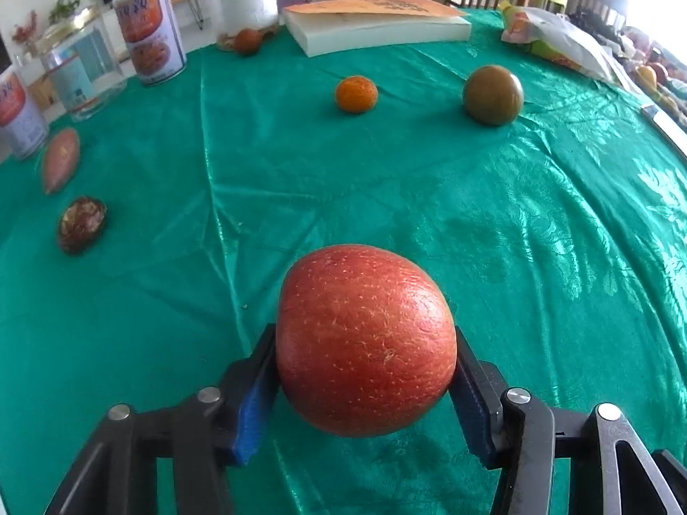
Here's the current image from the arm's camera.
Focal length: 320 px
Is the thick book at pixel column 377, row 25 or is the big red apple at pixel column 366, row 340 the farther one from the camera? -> The thick book.
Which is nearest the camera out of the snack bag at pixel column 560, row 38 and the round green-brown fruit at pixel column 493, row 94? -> The round green-brown fruit.
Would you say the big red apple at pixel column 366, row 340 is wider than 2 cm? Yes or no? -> Yes.
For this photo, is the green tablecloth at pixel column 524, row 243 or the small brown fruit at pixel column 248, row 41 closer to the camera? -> The green tablecloth.
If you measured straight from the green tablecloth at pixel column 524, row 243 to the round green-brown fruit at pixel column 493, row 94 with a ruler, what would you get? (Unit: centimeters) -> 11.5 cm.
